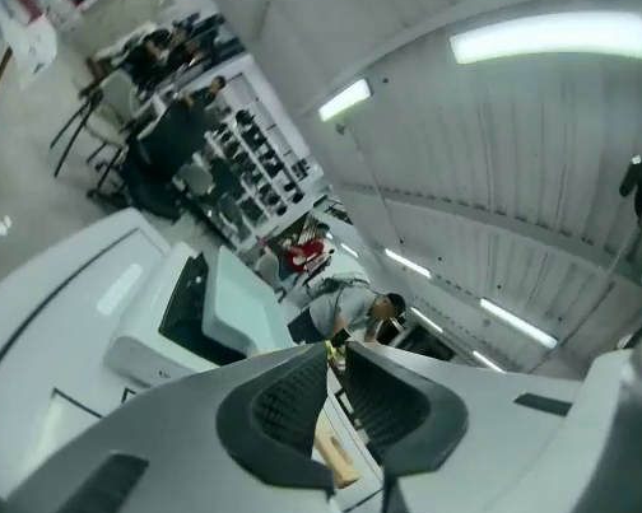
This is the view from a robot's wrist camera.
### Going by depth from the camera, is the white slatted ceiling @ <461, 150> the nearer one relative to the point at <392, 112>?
Yes

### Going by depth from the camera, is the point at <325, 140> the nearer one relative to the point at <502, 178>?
No

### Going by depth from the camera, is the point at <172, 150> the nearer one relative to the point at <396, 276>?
Yes

